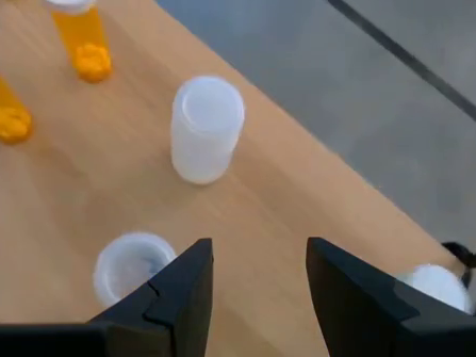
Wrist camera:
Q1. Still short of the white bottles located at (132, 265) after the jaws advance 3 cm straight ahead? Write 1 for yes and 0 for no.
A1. 0

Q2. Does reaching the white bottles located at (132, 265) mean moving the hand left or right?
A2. It's left for the white bottles located at (132, 265).

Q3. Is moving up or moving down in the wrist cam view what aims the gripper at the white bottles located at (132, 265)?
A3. Down, in its own frame.

